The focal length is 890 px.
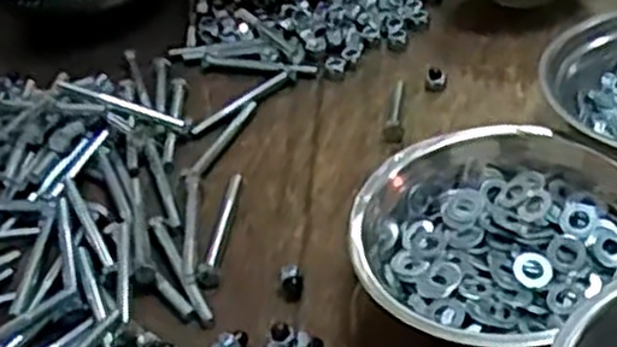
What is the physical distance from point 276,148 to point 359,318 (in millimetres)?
205

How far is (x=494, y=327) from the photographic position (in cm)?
50.3

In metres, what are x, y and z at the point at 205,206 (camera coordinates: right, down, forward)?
(-0.074, 0.024, 0.665)

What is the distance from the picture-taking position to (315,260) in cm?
60.9

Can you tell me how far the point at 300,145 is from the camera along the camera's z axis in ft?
2.375

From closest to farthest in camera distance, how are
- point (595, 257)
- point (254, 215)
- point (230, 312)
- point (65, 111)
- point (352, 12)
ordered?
point (595, 257), point (230, 312), point (254, 215), point (65, 111), point (352, 12)

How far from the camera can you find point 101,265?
2.020 feet

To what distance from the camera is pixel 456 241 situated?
0.552 metres

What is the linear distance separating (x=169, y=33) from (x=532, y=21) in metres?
0.351

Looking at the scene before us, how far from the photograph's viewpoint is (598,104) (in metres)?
0.665

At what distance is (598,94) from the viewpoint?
2.202 feet

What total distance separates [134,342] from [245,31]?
384 mm

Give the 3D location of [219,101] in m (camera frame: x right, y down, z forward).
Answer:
(-0.075, -0.062, 0.780)

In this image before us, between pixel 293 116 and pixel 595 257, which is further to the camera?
pixel 293 116

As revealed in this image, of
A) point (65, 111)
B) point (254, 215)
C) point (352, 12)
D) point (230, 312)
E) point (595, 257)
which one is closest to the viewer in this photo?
point (595, 257)

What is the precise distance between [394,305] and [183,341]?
145 millimetres

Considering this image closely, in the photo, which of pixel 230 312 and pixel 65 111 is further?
pixel 65 111

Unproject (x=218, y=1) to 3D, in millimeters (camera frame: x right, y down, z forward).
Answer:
(-89, -172, 906)

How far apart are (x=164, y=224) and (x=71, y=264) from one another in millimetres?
67

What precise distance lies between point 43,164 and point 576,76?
41.4 centimetres

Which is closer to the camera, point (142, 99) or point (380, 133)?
point (380, 133)

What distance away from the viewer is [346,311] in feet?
1.858

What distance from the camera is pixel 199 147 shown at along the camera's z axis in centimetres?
72.9
